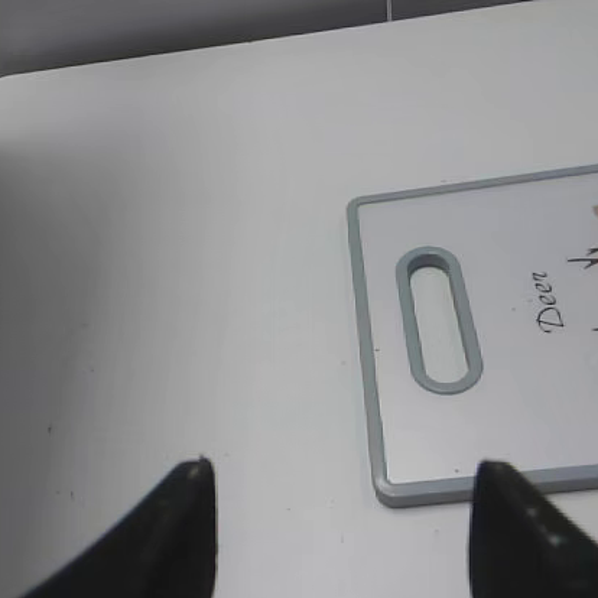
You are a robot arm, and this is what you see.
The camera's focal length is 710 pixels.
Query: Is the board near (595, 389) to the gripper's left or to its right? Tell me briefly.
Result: The board? right.
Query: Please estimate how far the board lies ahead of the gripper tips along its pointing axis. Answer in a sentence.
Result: It's 23.8 cm.
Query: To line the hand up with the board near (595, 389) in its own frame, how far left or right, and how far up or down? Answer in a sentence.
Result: It's 13.6 cm to the right and 9.0 cm down.
